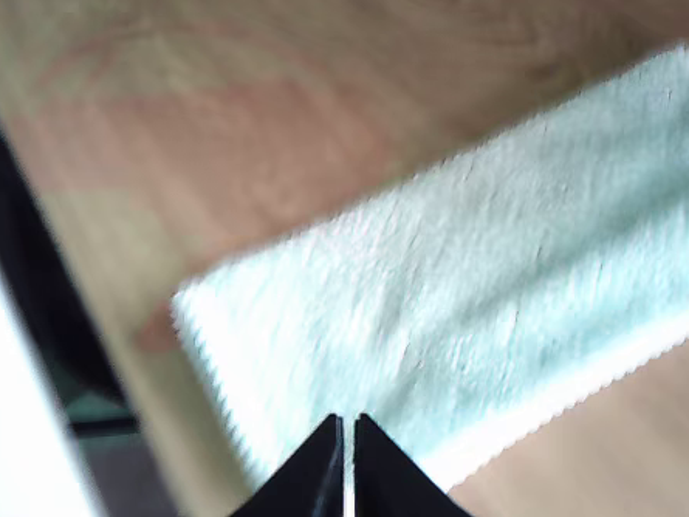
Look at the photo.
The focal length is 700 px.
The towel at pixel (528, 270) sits 0.30 metres from the camera.
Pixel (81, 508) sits 0.28 metres from the camera.
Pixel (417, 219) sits 0.33 metres from the camera.
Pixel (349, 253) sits 0.32 metres from the camera.
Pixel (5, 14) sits 0.50 metres from the camera.
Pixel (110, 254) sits 0.35 metres from the camera.
